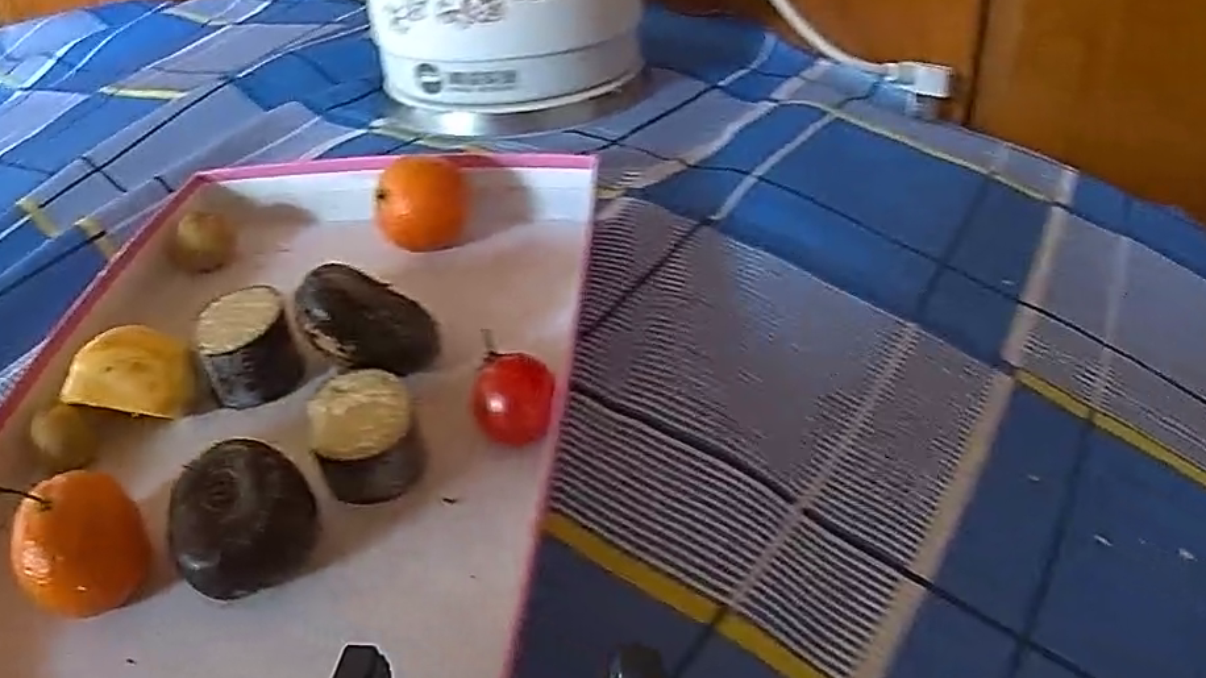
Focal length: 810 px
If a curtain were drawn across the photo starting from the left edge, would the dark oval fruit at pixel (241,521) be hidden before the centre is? yes
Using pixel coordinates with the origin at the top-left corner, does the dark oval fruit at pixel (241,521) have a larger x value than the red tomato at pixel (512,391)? no
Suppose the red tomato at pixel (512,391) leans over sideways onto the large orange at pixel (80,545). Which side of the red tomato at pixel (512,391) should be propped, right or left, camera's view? left
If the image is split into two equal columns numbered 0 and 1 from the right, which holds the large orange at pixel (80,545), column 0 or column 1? column 1
